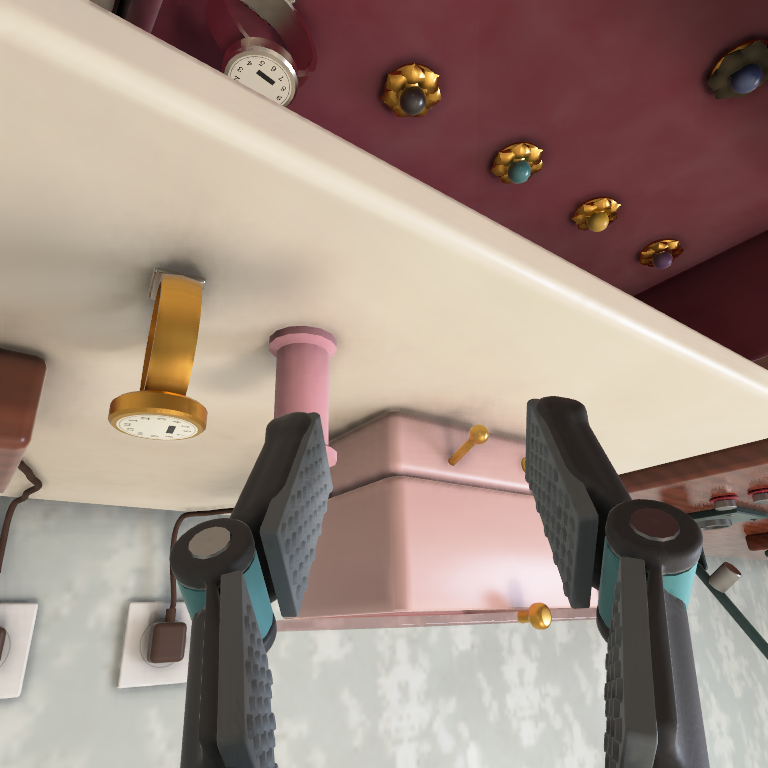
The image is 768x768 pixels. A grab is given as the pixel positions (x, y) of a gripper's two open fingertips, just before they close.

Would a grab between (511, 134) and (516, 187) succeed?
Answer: Yes

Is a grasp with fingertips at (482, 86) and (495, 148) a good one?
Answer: No

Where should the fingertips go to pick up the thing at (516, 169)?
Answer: [[473, 173], [560, 149]]

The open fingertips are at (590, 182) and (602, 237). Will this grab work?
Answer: Yes

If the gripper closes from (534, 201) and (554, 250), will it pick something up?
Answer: No

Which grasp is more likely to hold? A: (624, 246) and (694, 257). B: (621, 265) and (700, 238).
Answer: B

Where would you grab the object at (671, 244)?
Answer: [[622, 264], [700, 239]]

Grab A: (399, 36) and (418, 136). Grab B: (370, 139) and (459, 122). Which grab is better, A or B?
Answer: A

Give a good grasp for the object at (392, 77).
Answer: [[363, 96], [460, 84]]

